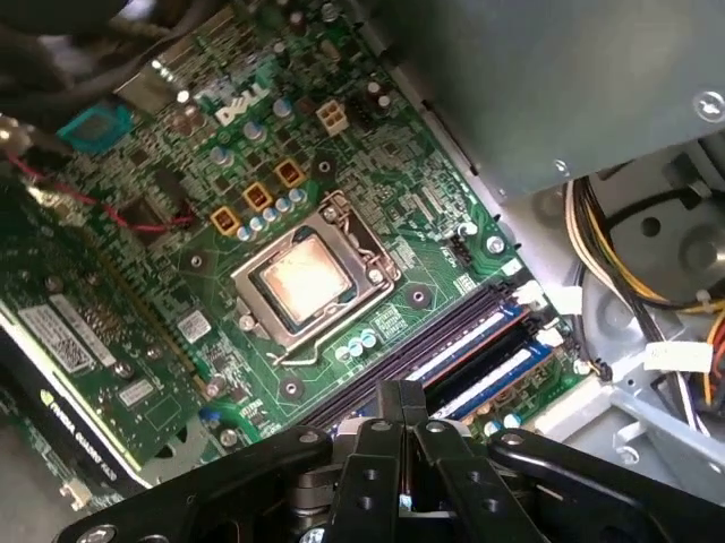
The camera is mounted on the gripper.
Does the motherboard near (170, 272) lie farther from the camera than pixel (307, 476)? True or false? true
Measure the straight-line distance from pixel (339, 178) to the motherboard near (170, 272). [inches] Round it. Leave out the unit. 4
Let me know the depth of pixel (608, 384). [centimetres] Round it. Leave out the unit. 22
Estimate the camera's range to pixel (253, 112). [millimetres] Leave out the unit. 208
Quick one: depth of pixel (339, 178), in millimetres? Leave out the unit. 209
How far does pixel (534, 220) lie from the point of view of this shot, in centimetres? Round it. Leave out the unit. 22
